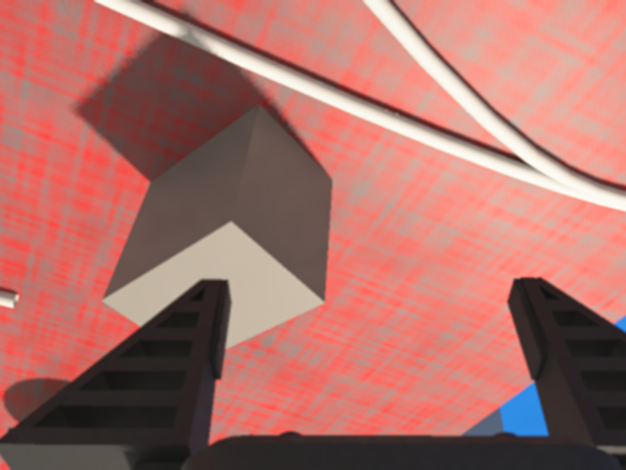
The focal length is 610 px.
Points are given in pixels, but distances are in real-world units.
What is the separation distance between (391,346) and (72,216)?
0.556 ft

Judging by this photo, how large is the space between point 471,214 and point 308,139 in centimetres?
7.6

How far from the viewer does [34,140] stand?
0.783ft

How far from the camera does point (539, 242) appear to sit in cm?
25.9

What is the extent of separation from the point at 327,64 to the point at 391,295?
12.3 cm

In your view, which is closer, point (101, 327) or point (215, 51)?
point (215, 51)

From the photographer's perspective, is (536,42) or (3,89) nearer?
(536,42)

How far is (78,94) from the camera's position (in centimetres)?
22.3

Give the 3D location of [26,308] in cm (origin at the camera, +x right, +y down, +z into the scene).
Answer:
(-15.1, 3.9, 31.5)

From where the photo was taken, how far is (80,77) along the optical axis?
0.218m

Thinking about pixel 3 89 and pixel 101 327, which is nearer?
pixel 3 89

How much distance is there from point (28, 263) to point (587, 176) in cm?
25.2

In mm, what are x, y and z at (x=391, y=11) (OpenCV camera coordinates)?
(25, -70, 189)

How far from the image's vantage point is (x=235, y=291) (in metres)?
0.196

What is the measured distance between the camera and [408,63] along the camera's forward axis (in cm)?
20.6

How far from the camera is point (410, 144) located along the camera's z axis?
22.9 cm

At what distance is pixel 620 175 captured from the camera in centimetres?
23.3
